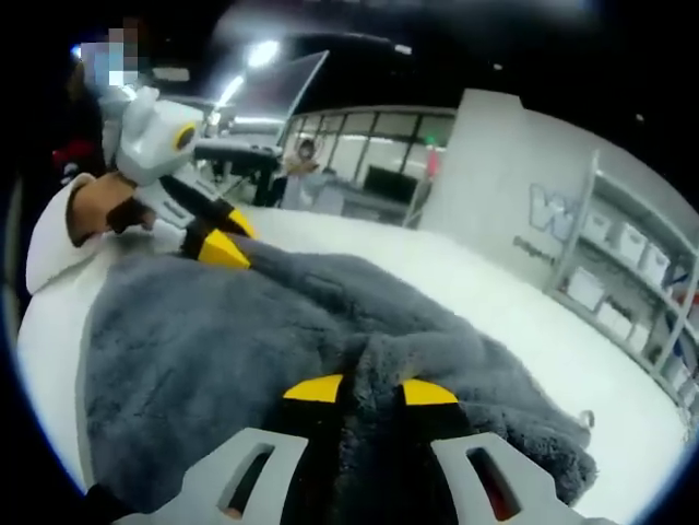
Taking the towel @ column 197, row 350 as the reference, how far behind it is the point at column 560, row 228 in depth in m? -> 1.64m
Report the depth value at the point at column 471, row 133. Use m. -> 2.13m
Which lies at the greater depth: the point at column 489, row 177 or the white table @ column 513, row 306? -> The point at column 489, row 177
